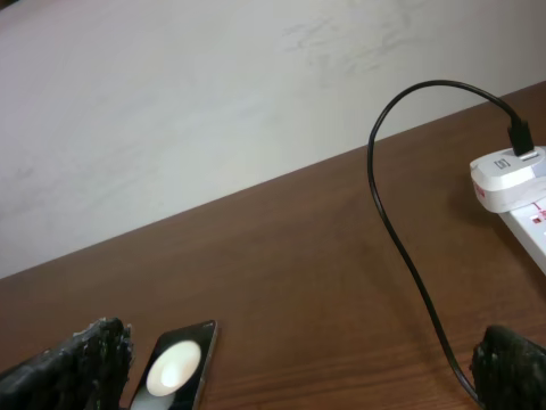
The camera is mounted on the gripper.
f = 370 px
Is the point at (449, 237) more distant from the camera than 21 inches? Reply YES or NO.
NO
Please verify whether the lens is less than 12 inches from the point at (184, 103). Reply YES or NO.
NO
Of the point at (380, 149) and the point at (248, 349), which one is farther from the camera?
the point at (380, 149)
As seen in the photo, which lies farther from the camera: the point at (155, 116) or the point at (523, 239)?
the point at (155, 116)
what's the real distance the point at (155, 116) to the point at (523, 239)
(Unit: inches)
21.2 inches
Work out how far the point at (23, 280) is from the camera's viewpoint. (Unit: inches)
29.3 inches
